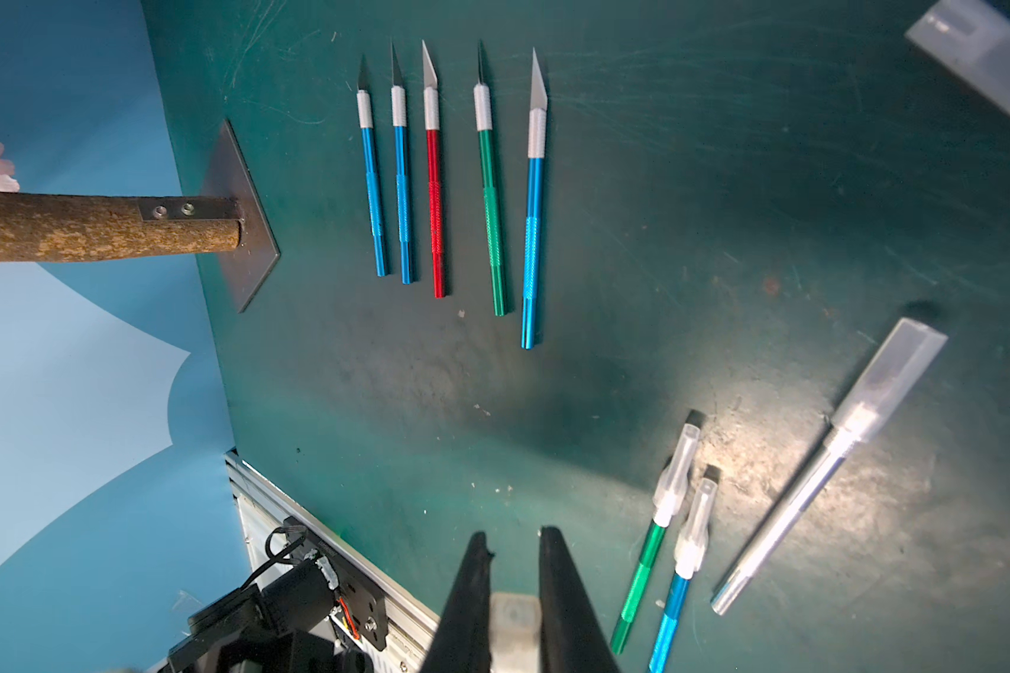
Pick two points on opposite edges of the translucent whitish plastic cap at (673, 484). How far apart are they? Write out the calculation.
Real size: about 5.1 cm
Endpoints: (659, 525), (694, 425)
Apparent size = sqrt((694 - 659)^2 + (525 - 425)^2) = 106 px
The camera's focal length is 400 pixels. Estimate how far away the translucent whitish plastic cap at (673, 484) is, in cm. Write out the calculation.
Depth = focal length * real size / apparent size = 400 * 5.1 / 106 = 19.2 cm
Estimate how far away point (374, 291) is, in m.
0.299
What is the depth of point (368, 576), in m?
0.399
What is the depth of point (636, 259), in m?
0.179
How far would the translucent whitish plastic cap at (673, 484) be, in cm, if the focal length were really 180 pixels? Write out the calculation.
Depth = focal length * real size / apparent size = 180 * 5.1 / 106 = 8.7 cm
